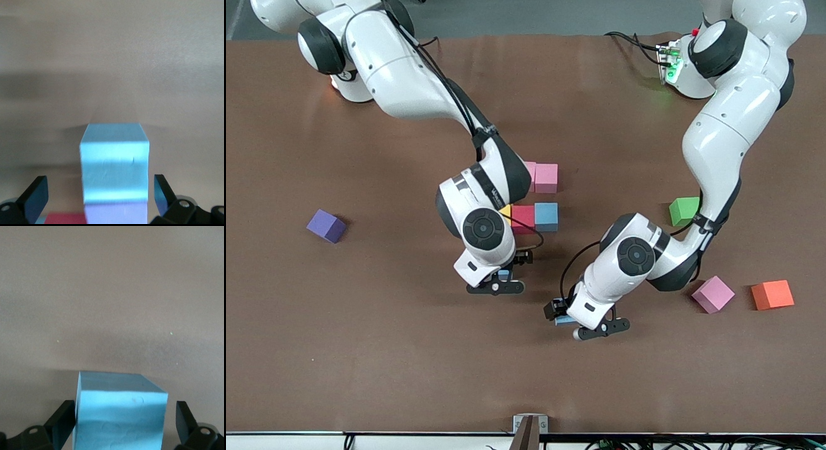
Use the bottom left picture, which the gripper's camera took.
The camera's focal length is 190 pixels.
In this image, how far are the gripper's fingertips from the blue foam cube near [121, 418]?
Close to 3.9 cm.
